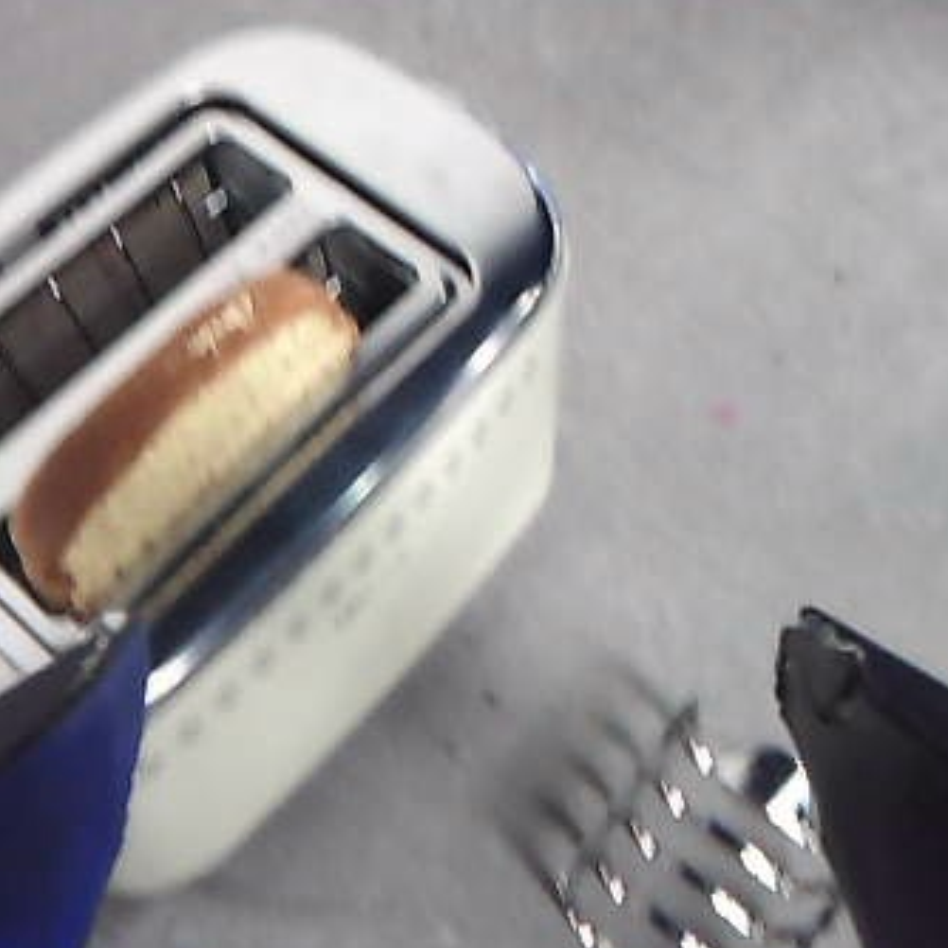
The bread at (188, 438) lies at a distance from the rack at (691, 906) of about 26.4 cm.
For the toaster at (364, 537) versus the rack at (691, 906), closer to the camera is the toaster.
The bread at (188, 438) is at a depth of 32.9 cm.
